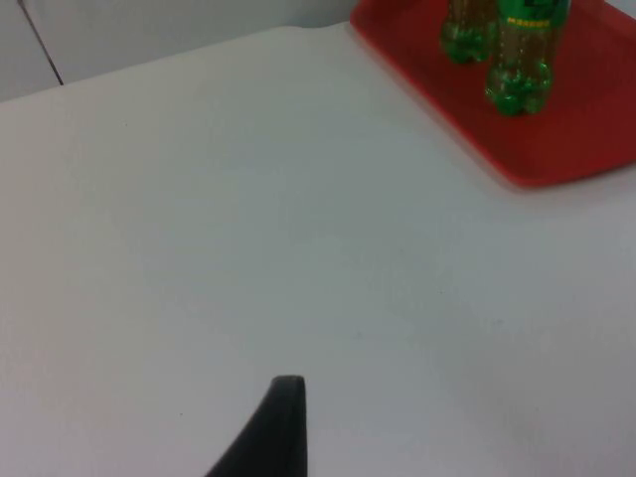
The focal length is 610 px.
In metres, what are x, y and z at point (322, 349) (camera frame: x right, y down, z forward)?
(0.000, 0.074, 0.448)

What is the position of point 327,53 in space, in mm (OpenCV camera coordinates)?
(6, -224, 697)

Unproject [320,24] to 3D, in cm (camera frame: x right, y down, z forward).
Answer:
(-0.2, -28.0, 76.2)

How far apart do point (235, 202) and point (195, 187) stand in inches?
1.82

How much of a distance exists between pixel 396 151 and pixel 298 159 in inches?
3.68

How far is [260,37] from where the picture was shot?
2.404ft

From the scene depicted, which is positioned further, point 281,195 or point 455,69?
point 455,69

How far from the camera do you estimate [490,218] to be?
515 millimetres

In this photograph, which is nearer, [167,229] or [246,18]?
[167,229]

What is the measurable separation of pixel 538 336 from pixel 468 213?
0.419 ft

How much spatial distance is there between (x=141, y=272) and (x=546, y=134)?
1.267 feet

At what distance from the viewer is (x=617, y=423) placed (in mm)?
393

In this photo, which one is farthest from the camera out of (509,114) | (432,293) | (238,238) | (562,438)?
(509,114)

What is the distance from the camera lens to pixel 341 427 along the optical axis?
1.340 feet

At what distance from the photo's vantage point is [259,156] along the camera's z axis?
0.594 metres

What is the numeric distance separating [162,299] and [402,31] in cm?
42.6

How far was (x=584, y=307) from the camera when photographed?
451 mm

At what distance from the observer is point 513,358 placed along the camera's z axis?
1.410 ft

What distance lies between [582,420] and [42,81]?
0.644 m

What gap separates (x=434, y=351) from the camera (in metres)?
0.439

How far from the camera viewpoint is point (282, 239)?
1.710 ft

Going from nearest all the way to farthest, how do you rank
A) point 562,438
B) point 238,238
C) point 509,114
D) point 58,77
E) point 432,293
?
point 562,438
point 432,293
point 238,238
point 509,114
point 58,77
